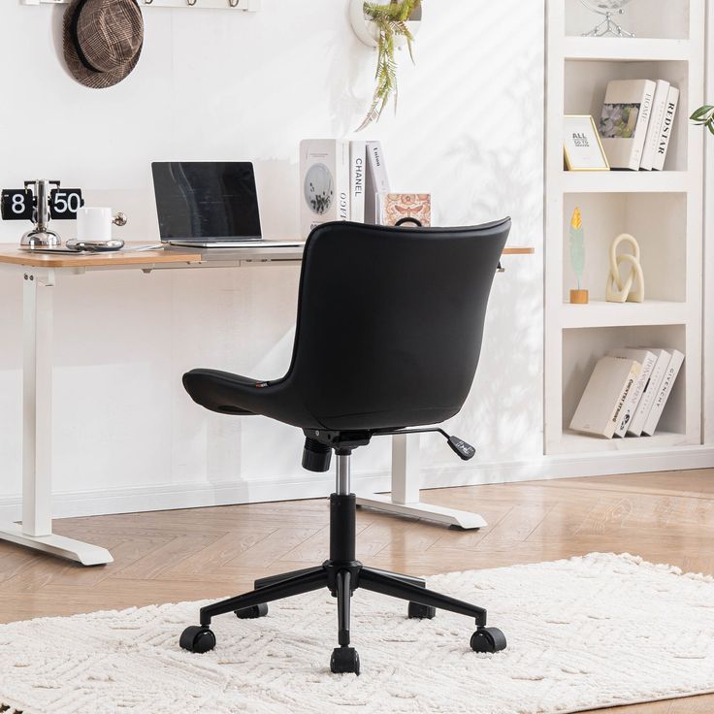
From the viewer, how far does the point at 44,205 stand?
5.52 m

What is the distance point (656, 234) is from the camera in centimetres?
743

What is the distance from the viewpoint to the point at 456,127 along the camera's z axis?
6.63 meters

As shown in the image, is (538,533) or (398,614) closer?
(398,614)

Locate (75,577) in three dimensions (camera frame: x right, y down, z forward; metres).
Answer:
(-0.69, 0.54, 5.01)

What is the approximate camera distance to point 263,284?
6350 millimetres

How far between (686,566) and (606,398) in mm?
2173

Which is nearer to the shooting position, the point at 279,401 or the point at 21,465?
the point at 279,401

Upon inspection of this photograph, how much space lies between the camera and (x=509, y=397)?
22.6 ft

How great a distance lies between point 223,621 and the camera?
437 centimetres

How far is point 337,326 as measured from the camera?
373 centimetres

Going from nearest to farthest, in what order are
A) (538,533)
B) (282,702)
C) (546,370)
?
(282,702) → (538,533) → (546,370)

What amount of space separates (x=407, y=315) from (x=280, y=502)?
2681mm

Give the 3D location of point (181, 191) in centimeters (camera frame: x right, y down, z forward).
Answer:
(-50, -47, 586)

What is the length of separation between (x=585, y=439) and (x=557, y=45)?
1.38 meters

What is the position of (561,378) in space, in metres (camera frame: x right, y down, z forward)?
(0.69, 0.07, 6.98)

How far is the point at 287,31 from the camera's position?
6.27 m

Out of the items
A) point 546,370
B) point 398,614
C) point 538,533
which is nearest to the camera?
point 398,614

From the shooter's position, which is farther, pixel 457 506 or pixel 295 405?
pixel 457 506

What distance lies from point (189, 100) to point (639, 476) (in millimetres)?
2085

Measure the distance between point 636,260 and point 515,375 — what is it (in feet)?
2.40

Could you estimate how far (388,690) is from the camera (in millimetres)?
3727

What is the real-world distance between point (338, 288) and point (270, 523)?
7.61 ft
